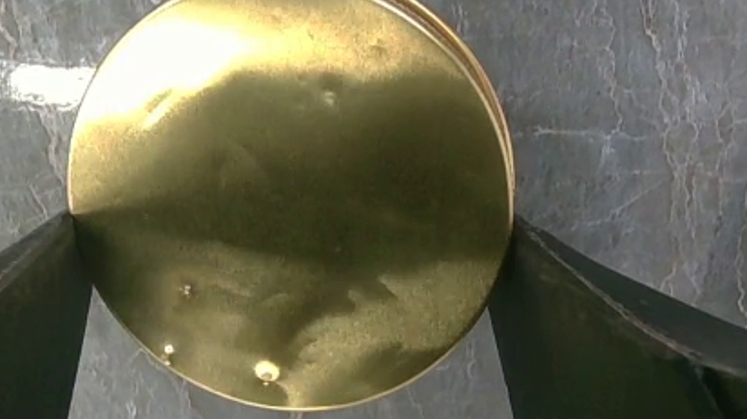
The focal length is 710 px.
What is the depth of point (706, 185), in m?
0.21
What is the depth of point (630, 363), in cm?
8.4
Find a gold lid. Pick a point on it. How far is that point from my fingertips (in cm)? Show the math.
Where the fingertips would meet: at (290, 231), depth ≈ 14.9 cm
Gold lid: at (292, 149), depth ≈ 12.3 cm
Ahead = object depth - fingertip depth = 12.3 - 14.9 = -2.6 cm
Right of the fingertips ≈ 0.1 cm
Down from the fingertips ≈ -1.8 cm
Straight-line distance = √(ahead² + right² + down²) = √((-2.6)² + 0.1² + (-1.8)²) = 3.2 cm
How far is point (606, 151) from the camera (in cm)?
20.8
